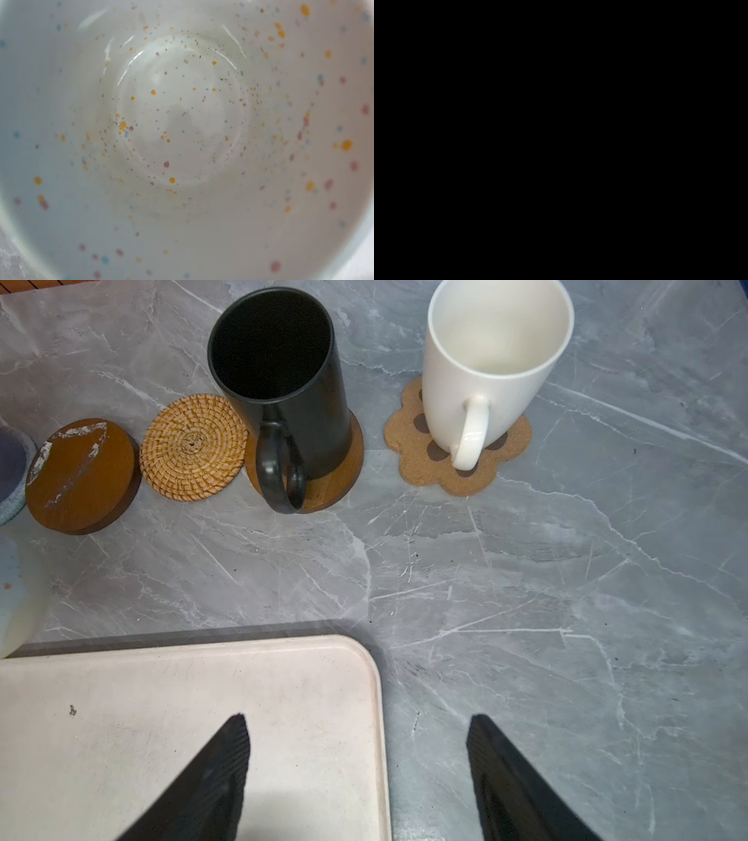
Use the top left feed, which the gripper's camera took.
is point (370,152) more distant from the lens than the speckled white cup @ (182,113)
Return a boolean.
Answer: false
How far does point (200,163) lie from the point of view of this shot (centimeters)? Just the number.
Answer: 14.3
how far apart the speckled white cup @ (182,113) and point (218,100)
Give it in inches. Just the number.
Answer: 0.8
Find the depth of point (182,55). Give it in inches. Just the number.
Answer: 5.4
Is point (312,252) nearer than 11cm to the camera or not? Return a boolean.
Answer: true
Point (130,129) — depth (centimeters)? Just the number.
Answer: 14.1
